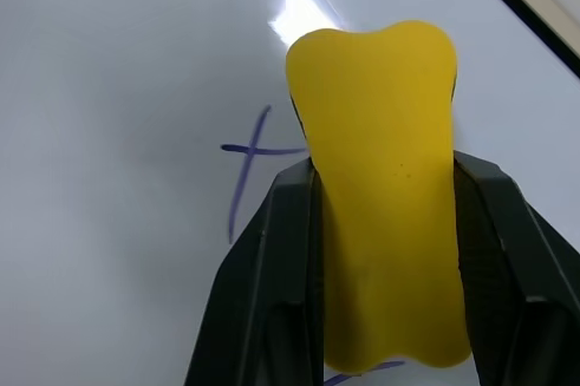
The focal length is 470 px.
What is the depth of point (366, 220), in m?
0.089
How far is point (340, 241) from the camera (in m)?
0.089
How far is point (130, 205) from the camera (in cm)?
13.9
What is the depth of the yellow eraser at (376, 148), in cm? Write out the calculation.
Physical size ≈ 6.2 cm
Endpoints: (369, 33), (391, 355)
Size in the image = sqrt((391 - 369)^2 + (355 - 33)^2) = 323 px
Depth = focal length * physical size / size in the image = 470 * 6.2 / 323 = 9.0 cm
